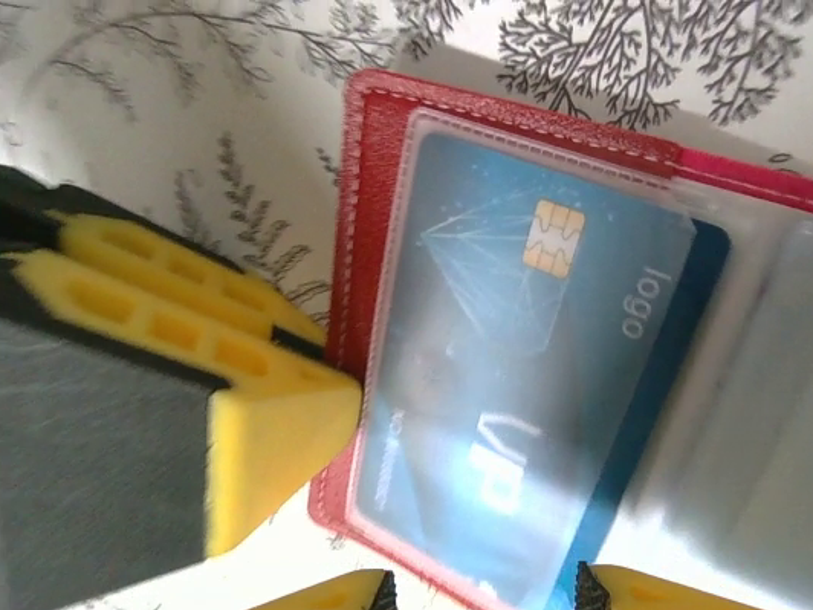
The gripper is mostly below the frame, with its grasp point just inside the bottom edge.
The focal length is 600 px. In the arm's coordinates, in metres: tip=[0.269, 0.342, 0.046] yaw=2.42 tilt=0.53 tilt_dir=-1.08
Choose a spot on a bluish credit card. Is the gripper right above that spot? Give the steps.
Bluish credit card: pixel (547, 291)
Spot straight below the gripper: (546, 524)
Error right in the picture ≈ 0.001 m
Error up in the picture ≈ 0.045 m
Picture right, in the arm's axes = (cos(yaw), sin(yaw)) = (cos(2.42), sin(2.42)) = (-0.751, 0.661)
Picture up, in the arm's axes = (-sin(yaw), cos(yaw)) = (-0.661, -0.751)
Move = error right × picture right + error up × picture up = 0.001 × (-0.751, 0.661) + 0.045 × (-0.661, -0.751) = (-0.030, -0.033) m
Goal = tip + move = (0.269, 0.342) + (-0.030, -0.033) = (0.239, 0.309) m
Distance to move = √((-0.030)² + (-0.033)²) = 0.045 m
Lined up (within 0.02 m)? 0.045 ≥ 0.02, so no
